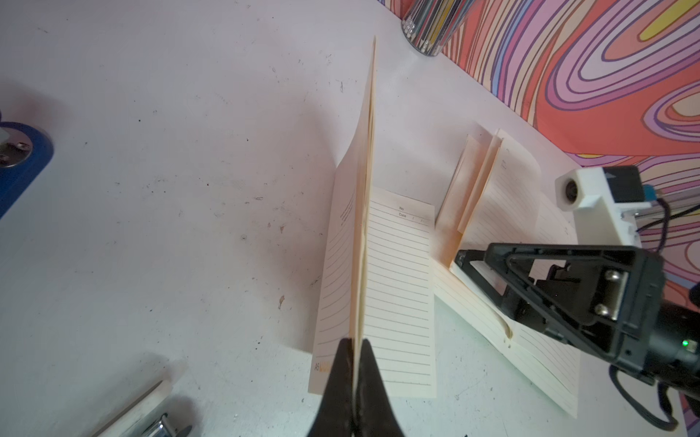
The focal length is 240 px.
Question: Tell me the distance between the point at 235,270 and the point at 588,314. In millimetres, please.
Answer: 255 millimetres

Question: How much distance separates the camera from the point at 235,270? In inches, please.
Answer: 8 inches

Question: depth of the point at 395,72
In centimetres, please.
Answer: 38 centimetres

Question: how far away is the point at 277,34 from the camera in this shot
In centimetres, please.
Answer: 30 centimetres

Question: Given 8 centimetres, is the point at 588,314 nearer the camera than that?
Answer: No

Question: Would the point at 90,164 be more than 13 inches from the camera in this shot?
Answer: No

